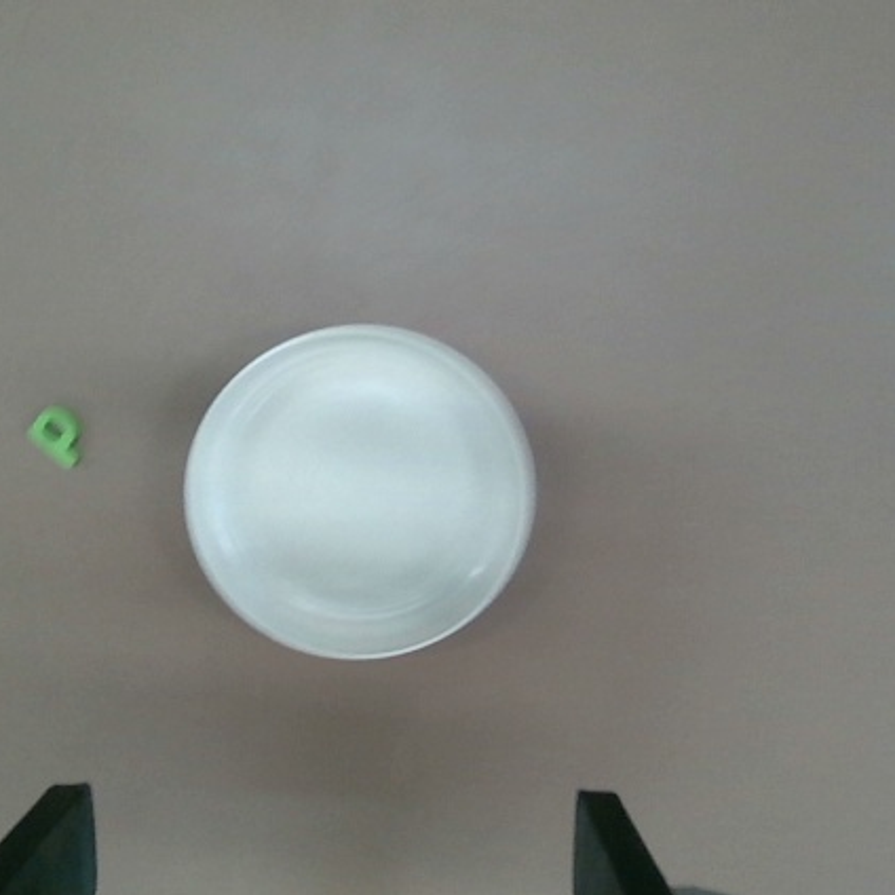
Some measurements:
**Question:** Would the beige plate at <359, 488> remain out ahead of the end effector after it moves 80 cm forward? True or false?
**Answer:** false

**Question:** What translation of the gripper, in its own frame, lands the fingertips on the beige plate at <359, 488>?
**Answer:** left 0.8 cm, then up 3.4 cm, then forward 33.4 cm

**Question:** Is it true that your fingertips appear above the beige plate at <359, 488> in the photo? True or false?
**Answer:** false

